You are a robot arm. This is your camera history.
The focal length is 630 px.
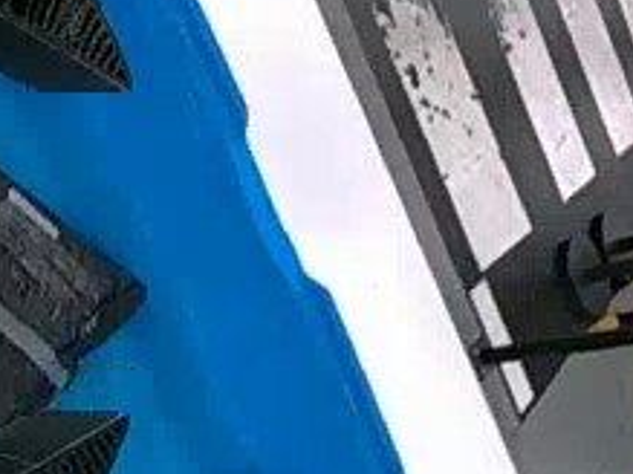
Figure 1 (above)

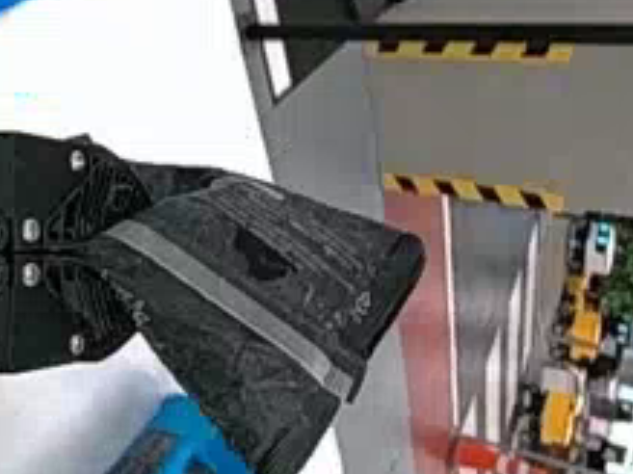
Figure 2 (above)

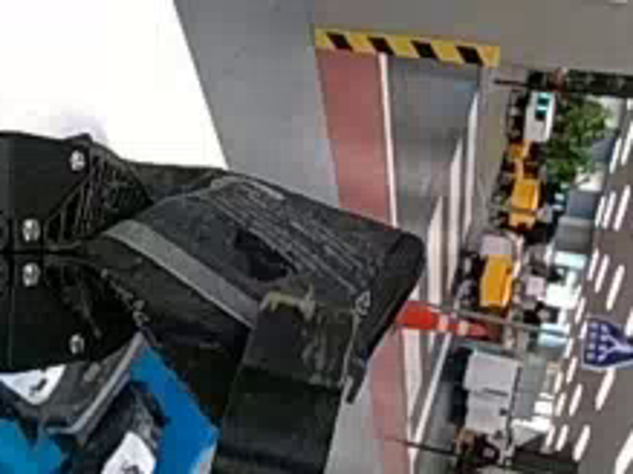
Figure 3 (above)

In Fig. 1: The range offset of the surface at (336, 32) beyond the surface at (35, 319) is 144.8 cm.
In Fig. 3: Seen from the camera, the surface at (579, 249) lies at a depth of 692.4 cm.
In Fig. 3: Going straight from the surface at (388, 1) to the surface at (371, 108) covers 116.1 cm.
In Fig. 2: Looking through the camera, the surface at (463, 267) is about 436.7 cm away.
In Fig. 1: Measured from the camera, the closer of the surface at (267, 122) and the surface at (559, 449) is the surface at (267, 122).
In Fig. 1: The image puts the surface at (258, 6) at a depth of 41.5 cm.
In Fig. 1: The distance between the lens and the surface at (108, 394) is 29.7 cm.
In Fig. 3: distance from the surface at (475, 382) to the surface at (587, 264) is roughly 191.0 cm
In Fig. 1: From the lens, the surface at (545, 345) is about 162.7 cm away.
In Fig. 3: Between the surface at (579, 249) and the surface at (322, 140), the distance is 490.4 cm.
